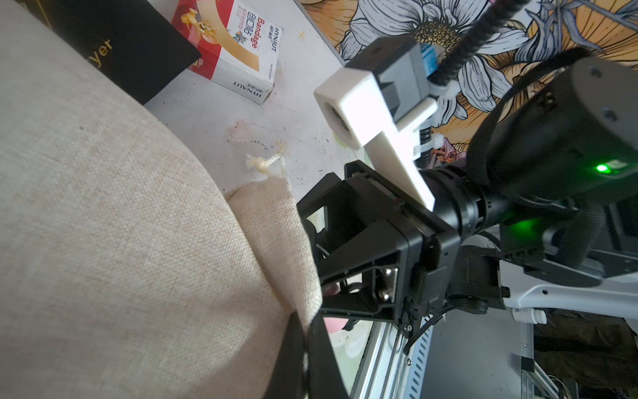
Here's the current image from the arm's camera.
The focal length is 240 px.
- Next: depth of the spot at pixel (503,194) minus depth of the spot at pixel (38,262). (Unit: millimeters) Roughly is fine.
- Relative to the spot at pixel (38,262), the spot at pixel (503,194) is further back by 98 millimeters.
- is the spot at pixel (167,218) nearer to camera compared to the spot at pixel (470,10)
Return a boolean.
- true
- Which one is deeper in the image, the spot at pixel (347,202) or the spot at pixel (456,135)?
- Of the two, the spot at pixel (456,135) and the spot at pixel (347,202), the farther is the spot at pixel (456,135).
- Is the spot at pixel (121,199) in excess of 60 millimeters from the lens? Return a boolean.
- true
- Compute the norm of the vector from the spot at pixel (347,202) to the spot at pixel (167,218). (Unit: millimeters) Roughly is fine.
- Measured point to point, the spot at pixel (347,202) and the spot at pixel (167,218) are 124 millimeters apart.
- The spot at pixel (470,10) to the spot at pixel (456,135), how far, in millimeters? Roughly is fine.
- The segment joining the spot at pixel (470,10) and the spot at pixel (456,135) has a length of 245 millimeters.
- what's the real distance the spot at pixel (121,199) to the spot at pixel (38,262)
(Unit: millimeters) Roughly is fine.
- The actual distance between the spot at pixel (121,199) and the spot at pixel (38,262) is close to 28 millimeters.
